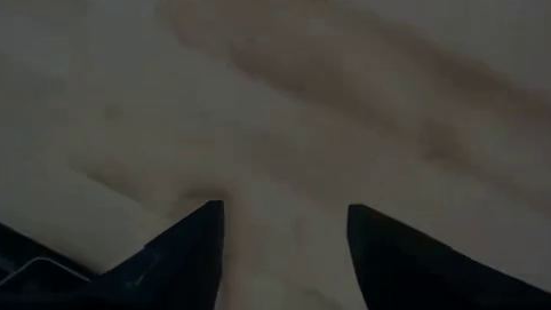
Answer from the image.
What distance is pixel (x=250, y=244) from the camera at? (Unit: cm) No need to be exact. around 21 centimetres
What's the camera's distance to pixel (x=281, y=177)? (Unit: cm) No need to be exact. around 20 centimetres
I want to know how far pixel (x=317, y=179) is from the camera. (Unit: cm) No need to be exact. around 20 centimetres
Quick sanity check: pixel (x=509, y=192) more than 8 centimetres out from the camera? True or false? true
